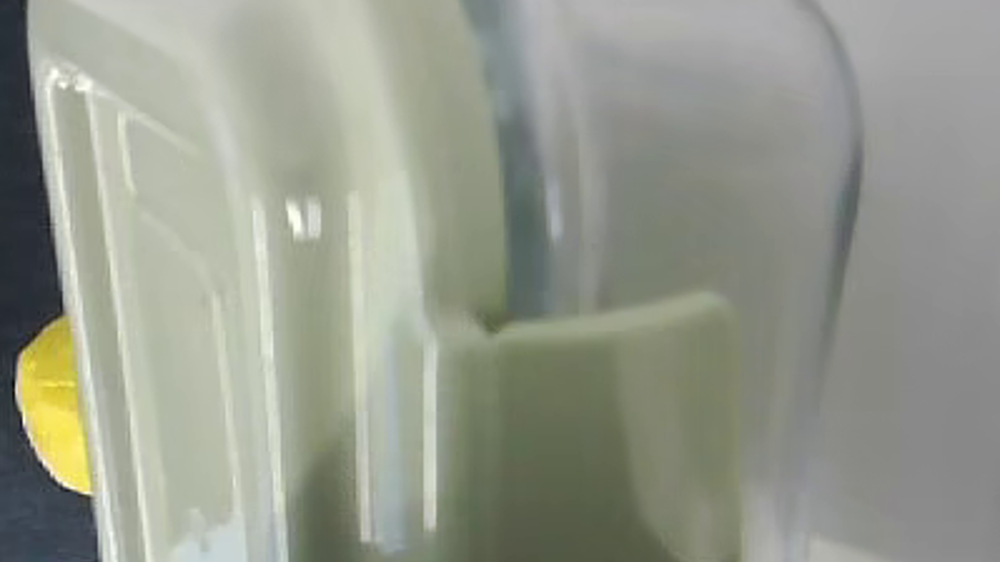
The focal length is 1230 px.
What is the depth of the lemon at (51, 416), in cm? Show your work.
True size ≈ 3.6 cm
Edge pixels: (40, 335), (61, 484)
Size in pixels = √((61 − 40)² + (484 − 335)²) = 150 px
Depth = focal length × true size ÷ size in pixels = 1230 × 3.6 ÷ 150 = 29.5 cm
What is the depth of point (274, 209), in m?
0.096
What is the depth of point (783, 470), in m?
0.144
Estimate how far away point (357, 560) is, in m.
0.100
